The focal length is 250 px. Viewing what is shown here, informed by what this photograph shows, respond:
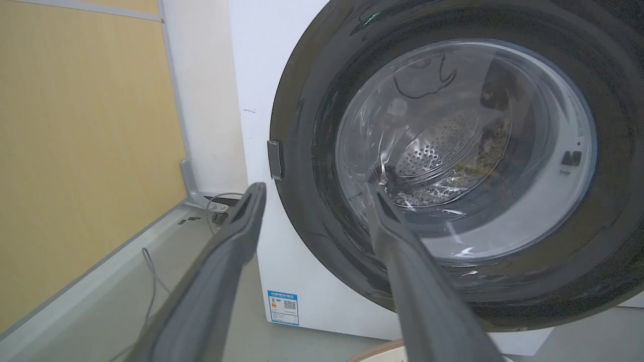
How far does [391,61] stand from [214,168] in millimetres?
936

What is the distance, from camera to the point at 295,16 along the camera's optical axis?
1.050 feet

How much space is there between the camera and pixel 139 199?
2.766ft

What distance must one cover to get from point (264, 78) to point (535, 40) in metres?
0.344

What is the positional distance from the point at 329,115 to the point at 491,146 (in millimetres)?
259

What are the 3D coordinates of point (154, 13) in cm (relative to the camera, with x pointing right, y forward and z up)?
(-55.4, 80.5, 54.9)

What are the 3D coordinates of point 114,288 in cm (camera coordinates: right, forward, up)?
(-62.0, 72.9, -34.9)

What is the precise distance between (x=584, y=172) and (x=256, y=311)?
739 millimetres

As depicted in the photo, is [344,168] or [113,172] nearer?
[344,168]

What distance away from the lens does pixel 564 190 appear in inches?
14.16

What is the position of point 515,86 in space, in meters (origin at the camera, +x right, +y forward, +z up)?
(0.269, 0.322, 0.120)

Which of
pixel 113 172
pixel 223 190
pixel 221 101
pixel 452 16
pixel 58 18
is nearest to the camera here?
pixel 452 16

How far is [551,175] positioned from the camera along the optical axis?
14.05 inches

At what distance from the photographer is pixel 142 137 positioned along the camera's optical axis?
2.718 ft

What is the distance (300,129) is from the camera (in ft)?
1.173

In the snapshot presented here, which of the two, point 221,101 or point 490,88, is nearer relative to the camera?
point 490,88

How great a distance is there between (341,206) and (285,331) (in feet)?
1.305

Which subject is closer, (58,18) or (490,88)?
(490,88)

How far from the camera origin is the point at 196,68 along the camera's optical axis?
2.940ft

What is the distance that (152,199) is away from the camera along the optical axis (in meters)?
0.896

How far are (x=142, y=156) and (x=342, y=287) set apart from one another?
79.4 centimetres

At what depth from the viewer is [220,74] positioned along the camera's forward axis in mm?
891

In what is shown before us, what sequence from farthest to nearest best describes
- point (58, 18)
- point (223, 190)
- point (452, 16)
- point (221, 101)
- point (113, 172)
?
point (223, 190) > point (221, 101) > point (113, 172) > point (58, 18) > point (452, 16)
